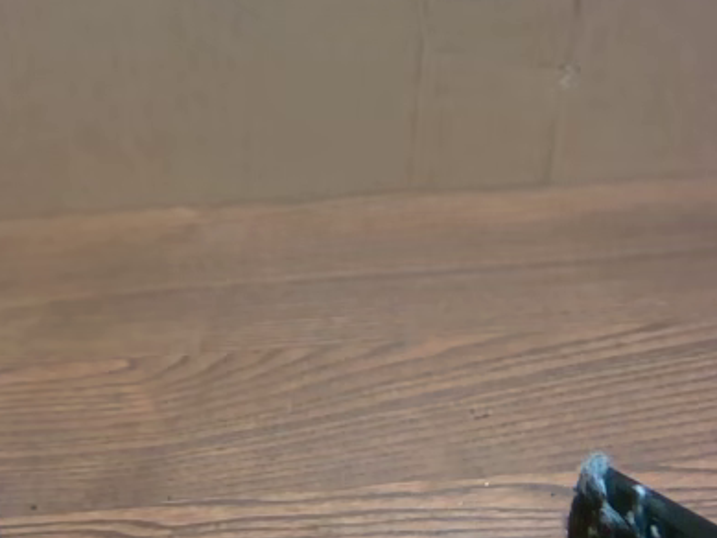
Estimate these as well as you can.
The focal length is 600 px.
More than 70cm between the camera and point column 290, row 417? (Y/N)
N

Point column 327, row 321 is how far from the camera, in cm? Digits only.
42.6

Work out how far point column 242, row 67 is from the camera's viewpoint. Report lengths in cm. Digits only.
54.6

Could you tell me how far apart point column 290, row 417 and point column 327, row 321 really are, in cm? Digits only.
9.9

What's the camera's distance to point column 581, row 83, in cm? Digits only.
61.6

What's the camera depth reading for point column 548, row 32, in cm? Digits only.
58.7

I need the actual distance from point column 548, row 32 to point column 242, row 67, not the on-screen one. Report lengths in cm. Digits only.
28.9

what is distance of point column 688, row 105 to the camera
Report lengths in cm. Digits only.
64.9

